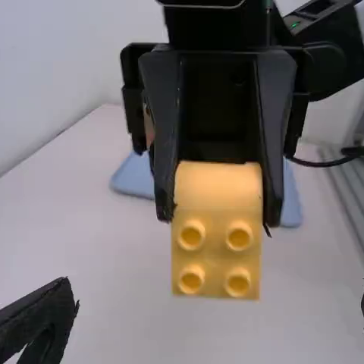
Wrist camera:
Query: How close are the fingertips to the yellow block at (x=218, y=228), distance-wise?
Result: Approx. 20 mm.
